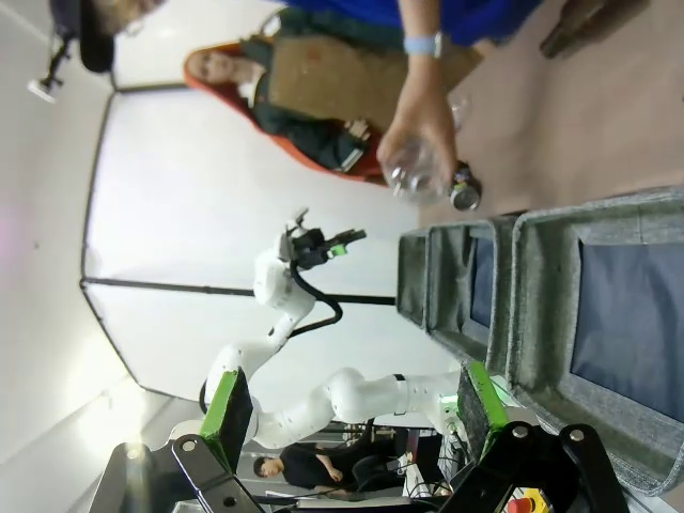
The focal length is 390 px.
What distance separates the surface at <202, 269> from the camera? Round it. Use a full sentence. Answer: The surface at <202, 269> lies at roughly 1.56 meters from the camera.
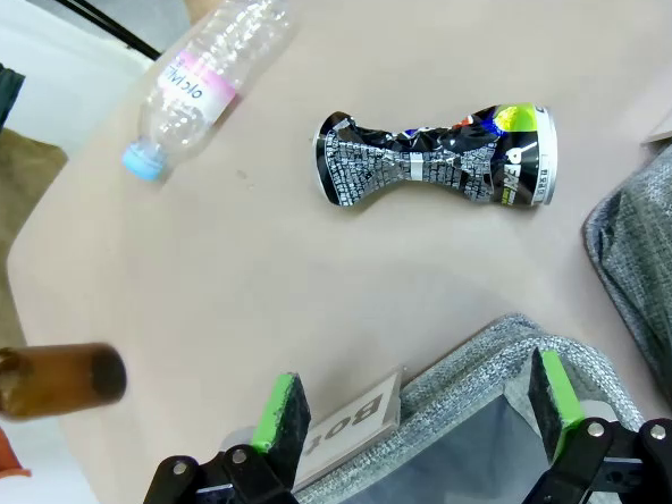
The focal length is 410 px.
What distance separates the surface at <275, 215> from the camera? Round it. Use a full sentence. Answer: The surface at <275, 215> lies at roughly 0.28 meters from the camera.
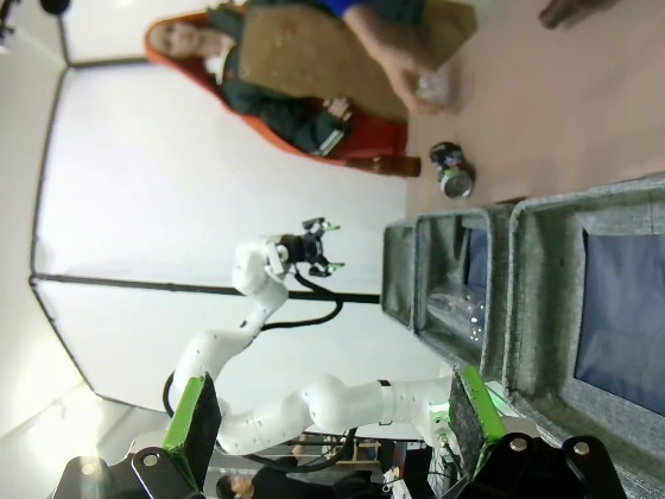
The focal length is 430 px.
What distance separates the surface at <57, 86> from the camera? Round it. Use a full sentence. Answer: The surface at <57, 86> lies at roughly 1.44 meters from the camera.
